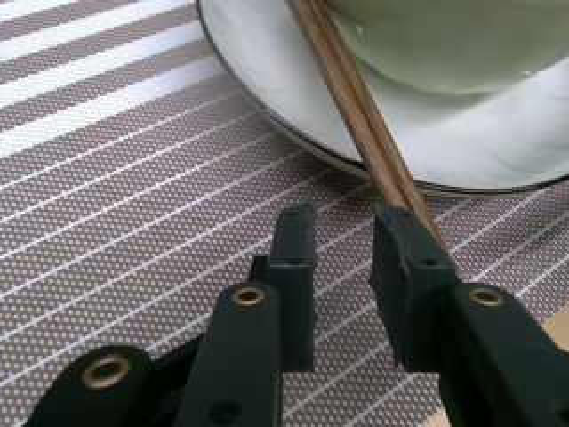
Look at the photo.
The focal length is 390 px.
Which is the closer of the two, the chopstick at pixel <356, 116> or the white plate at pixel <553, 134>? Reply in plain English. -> That would be the chopstick.
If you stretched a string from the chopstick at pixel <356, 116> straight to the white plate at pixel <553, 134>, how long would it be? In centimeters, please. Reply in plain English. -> Looks like 10 cm.
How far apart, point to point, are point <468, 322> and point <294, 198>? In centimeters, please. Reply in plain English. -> That's roughly 9 cm.
